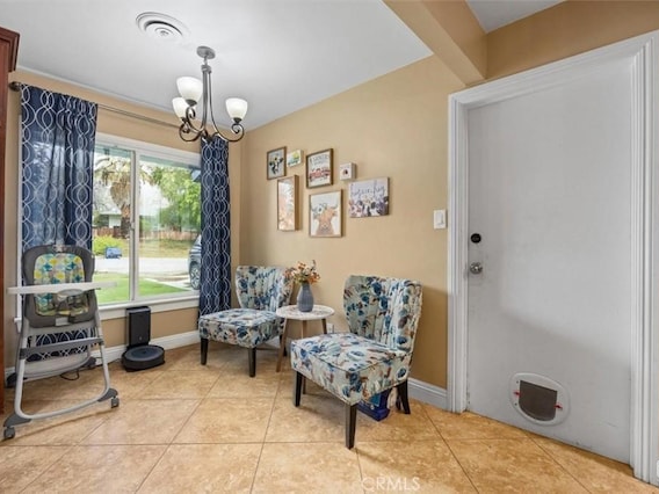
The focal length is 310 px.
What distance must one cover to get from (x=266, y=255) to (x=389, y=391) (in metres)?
1.99

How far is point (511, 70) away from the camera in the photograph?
1.84 meters

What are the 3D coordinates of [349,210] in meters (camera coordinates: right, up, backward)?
(0.17, 0.31, -2.60)

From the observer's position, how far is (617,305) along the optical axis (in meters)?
1.58

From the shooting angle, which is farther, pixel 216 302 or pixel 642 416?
pixel 216 302

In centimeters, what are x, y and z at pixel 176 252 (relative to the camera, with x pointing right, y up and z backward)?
(-167, -6, -338)

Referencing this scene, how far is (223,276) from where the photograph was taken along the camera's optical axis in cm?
346

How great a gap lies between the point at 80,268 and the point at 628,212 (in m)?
3.29

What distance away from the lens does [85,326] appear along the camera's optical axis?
6.86 feet

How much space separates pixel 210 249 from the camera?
11.0 ft

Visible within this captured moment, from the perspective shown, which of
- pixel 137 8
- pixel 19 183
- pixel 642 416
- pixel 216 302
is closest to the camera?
pixel 642 416

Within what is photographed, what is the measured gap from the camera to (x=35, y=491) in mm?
1367

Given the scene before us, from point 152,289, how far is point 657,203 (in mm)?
3837

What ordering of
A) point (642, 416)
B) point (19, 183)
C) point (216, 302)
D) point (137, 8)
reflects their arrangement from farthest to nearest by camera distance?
point (216, 302)
point (19, 183)
point (137, 8)
point (642, 416)

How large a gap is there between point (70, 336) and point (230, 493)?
208 centimetres

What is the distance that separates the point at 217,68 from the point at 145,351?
2.51 metres

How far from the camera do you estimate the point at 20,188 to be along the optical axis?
7.84ft

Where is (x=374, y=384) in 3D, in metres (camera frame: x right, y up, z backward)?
(0.25, -0.77, -1.72)

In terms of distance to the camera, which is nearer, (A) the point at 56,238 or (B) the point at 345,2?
(B) the point at 345,2

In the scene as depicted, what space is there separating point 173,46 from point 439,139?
74.8 inches

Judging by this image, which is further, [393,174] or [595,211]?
[393,174]

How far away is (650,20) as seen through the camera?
4.75ft

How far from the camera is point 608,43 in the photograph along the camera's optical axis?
1540 mm
